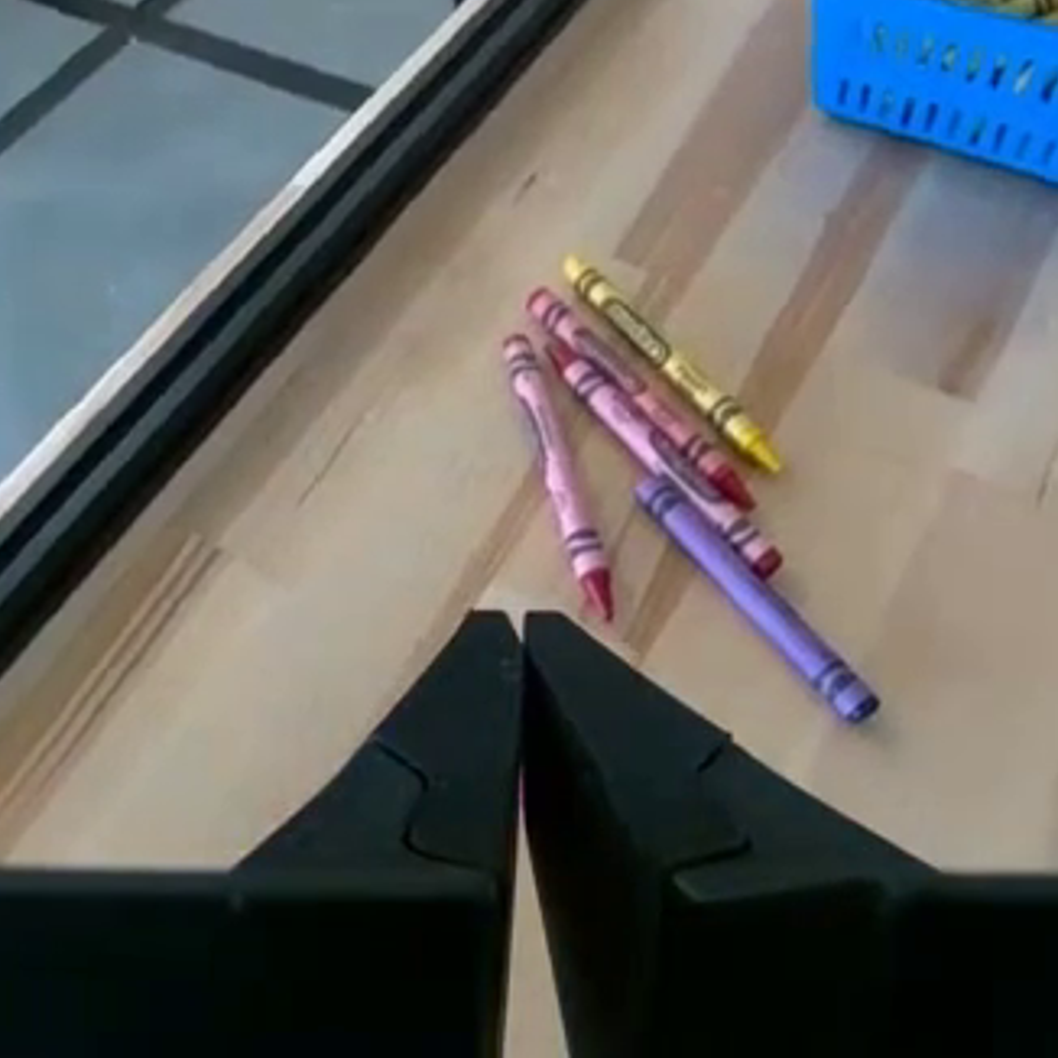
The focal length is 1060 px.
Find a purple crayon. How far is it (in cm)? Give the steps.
Position in the image: (764, 608)
Edges: (643, 482), (867, 717)
Span in pixels = sqrt((867 - 643)^2 + (717 - 482)^2) = 325 px
Physical span ≈ 7.8 cm
Depth = focal length * physical span / span in pixels = 1060 * 7.8 / 325 = 25.4 cm
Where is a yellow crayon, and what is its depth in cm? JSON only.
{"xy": [598, 293], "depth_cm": 31.5}
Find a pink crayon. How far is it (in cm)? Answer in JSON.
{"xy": [592, 387], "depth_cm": 29.5}
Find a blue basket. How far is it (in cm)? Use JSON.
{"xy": [994, 86], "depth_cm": 30.4}
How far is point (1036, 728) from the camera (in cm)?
23.8
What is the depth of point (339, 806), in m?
0.07
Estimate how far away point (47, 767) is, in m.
0.26
